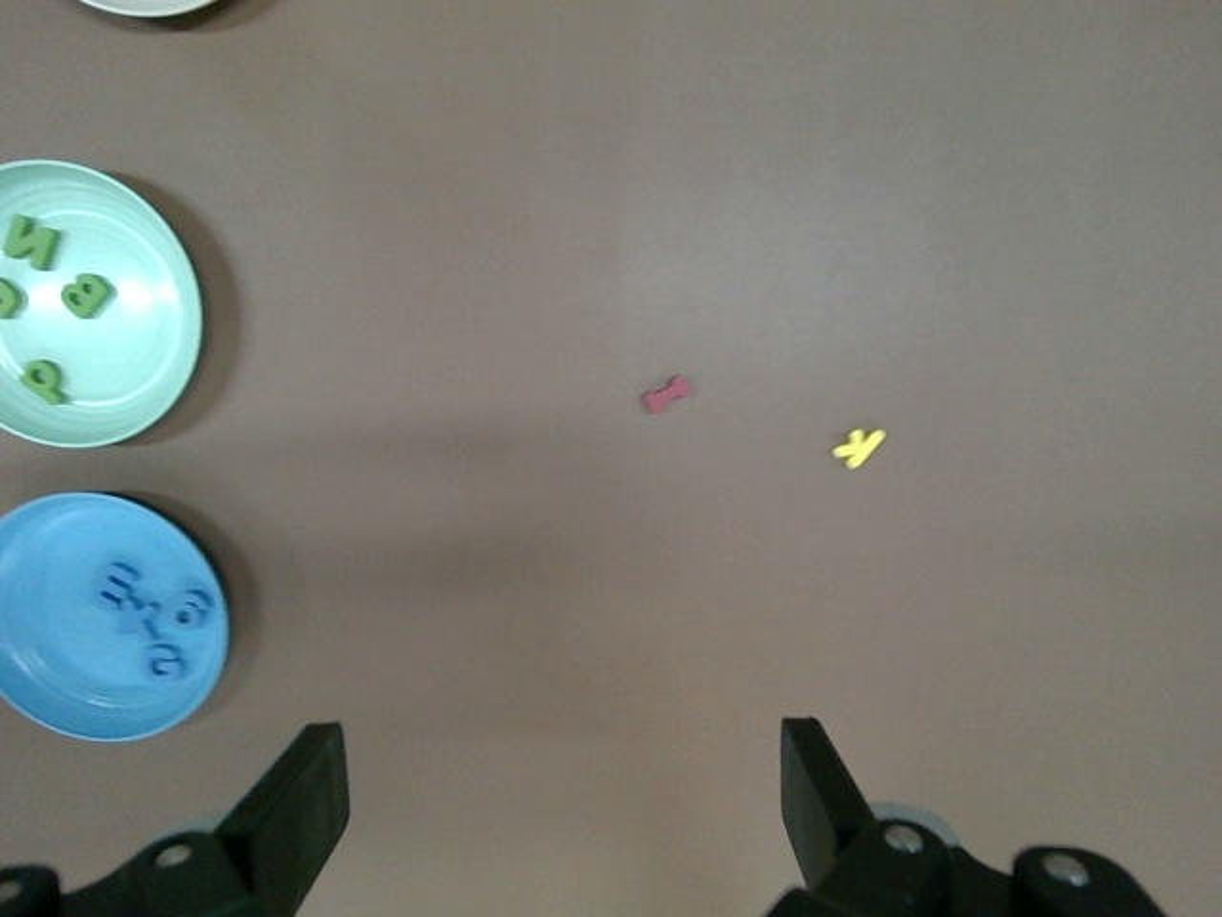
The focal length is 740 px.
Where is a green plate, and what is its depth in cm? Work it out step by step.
Position in the image: (100, 297)
Endpoints: (101, 174), (101, 444)
Size in the image = 444 - 174 = 270 px
Actual size ~ 18.8 cm
Depth = focal length * actual size / size in the image = 740 * 18.8 / 270 = 51.5 cm
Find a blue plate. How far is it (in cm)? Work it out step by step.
Position in the image: (111, 600)
Endpoints: (114, 497), (114, 740)
Size in the image = 740 - 497 = 243 px
Actual size ~ 19.1 cm
Depth = focal length * actual size / size in the image = 740 * 19.1 / 243 = 58.2 cm
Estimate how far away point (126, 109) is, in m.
0.517
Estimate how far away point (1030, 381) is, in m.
0.544
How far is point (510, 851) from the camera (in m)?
0.613
